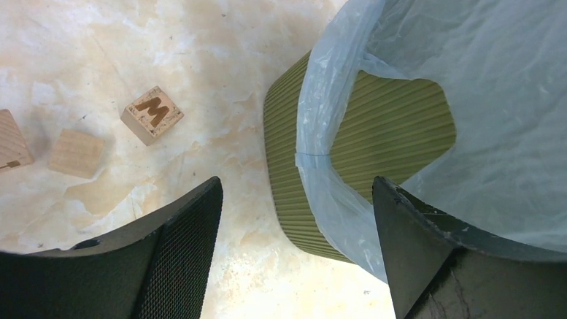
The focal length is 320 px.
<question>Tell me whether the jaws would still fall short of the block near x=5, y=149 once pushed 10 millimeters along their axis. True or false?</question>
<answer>True.</answer>
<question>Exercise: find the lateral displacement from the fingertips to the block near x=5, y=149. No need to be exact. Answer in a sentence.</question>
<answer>The side offset from the fingertips to the block near x=5, y=149 works out to 168 millimeters to the left.</answer>
